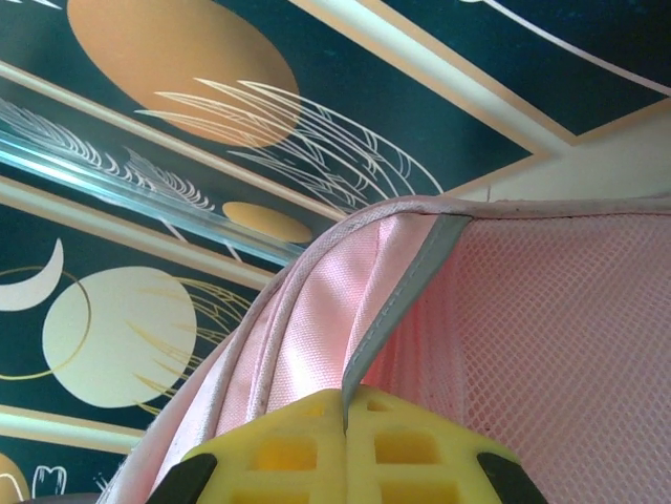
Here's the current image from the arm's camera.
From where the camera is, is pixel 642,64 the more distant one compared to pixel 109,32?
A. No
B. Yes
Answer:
A. No
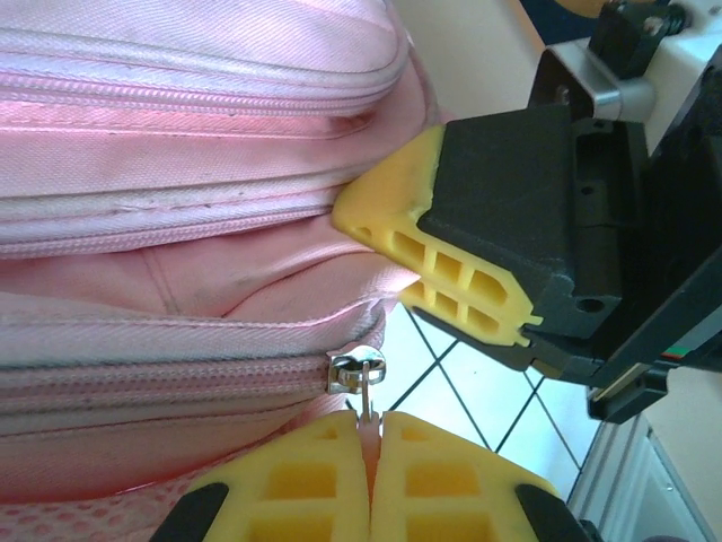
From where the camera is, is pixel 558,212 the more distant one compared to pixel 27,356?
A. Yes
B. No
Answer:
A. Yes
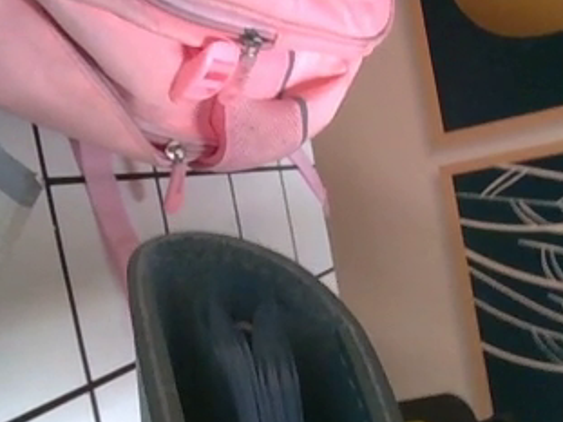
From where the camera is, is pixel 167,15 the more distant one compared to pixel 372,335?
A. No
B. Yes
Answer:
A. No
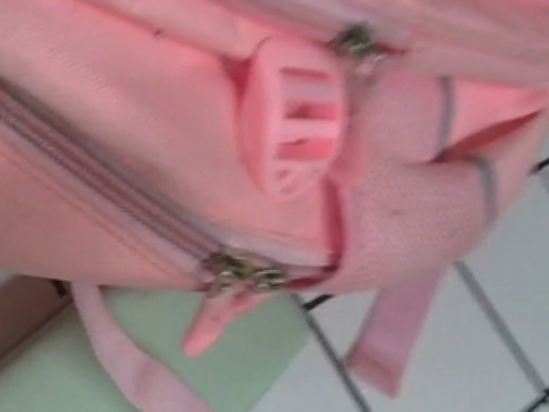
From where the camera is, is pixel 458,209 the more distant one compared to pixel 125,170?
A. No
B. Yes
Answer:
B. Yes
